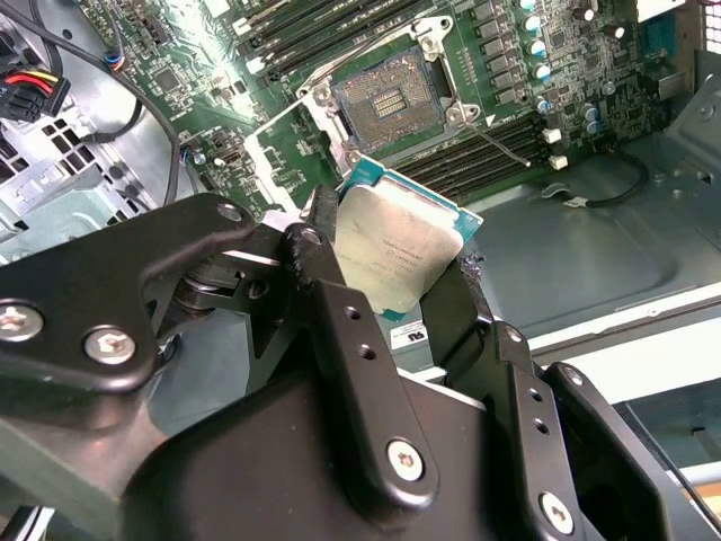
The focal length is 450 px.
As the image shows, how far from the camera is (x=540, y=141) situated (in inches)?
11.64

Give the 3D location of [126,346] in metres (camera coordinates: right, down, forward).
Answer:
(-0.033, 0.011, 0.063)

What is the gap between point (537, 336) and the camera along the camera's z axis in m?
0.206

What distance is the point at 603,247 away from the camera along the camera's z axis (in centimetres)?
24.2

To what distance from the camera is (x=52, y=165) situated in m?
0.280

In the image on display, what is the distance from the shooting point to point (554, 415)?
0.296 ft

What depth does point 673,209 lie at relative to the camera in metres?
0.237

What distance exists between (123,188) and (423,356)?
248 mm

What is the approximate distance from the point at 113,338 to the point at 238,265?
4.4 centimetres

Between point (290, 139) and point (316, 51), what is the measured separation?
0.059 metres

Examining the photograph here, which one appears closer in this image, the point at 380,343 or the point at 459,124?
the point at 380,343

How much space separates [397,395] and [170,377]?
30.3cm

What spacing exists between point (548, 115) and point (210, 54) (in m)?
0.212

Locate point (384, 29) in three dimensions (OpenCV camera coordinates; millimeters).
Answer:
(15, -139, 259)

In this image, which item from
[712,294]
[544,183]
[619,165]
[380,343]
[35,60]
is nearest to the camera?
[380,343]

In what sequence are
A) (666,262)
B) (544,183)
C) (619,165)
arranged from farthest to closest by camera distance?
(544,183) → (619,165) → (666,262)

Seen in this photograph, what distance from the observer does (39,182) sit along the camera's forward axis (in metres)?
0.267

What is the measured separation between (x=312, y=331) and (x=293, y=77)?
234mm

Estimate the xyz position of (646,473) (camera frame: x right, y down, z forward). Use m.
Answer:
(0.055, 0.039, 0.085)

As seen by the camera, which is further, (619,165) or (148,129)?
(148,129)

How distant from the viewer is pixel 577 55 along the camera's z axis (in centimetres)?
26.7

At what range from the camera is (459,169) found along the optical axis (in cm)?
31.0

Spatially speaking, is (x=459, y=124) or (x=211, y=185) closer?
(x=459, y=124)
